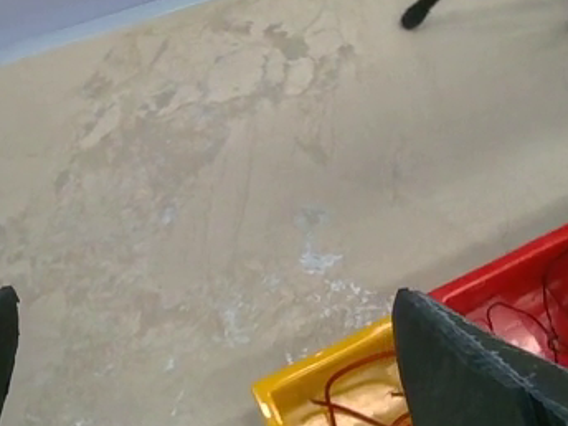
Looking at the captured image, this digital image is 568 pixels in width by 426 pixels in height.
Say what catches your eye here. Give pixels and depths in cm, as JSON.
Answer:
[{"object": "yellow bin", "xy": [281, 392], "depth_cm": 39.0}]

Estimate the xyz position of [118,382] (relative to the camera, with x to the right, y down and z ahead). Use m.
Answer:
(-0.120, 0.122, 0.462)

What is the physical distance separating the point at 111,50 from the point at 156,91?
0.067m

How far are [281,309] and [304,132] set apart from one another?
15.5cm

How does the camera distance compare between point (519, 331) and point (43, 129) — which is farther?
point (43, 129)

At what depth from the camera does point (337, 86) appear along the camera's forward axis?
1.860 ft

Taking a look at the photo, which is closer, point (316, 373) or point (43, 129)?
point (316, 373)

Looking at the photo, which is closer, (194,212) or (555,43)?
(194,212)

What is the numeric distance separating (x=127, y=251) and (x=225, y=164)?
4.24 inches

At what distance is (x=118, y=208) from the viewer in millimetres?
520

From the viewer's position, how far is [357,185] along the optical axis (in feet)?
1.727

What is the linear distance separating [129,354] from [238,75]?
26.0 centimetres

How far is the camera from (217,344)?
474mm

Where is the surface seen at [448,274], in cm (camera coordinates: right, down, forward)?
(12.3, 4.6, 49.5)

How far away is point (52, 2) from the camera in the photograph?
1.932 feet

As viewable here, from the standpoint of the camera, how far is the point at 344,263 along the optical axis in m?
0.500

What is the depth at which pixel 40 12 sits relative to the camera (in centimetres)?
59.1

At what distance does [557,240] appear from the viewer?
422mm
